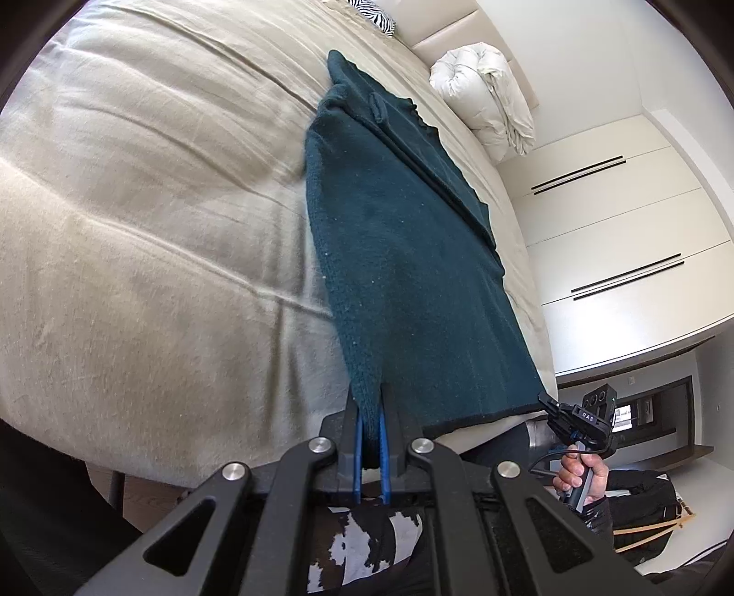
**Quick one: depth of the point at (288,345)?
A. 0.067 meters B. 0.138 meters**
B

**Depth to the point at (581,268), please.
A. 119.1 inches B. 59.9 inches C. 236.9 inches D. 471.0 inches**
B

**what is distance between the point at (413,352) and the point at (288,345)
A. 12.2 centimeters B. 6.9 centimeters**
A

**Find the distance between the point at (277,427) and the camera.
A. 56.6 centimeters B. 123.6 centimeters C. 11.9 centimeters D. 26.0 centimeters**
C

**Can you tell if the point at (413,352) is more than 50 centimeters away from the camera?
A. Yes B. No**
B

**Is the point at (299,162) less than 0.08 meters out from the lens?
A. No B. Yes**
A

